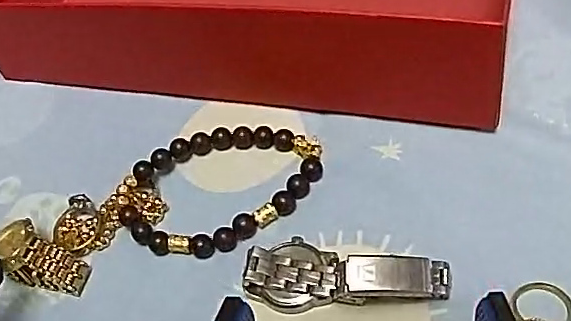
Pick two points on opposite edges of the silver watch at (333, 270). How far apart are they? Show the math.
Real span ≈ 6.2 cm
Opposite edges: (243, 278), (446, 262)
Span in pixels = √((446 - 243)² + (278 - 262)²) = 204 px
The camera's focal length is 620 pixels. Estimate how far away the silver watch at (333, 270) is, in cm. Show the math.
Depth = focal length · real span / span in pixels = 620 · 6.2 / 204 = 18.8 cm
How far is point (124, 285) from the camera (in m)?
0.195
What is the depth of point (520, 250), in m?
0.191
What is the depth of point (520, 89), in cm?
23.2
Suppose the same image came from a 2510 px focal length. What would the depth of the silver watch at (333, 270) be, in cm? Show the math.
Depth = focal length · real span / span in pixels = 2510 · 6.2 / 204 = 76.3 cm
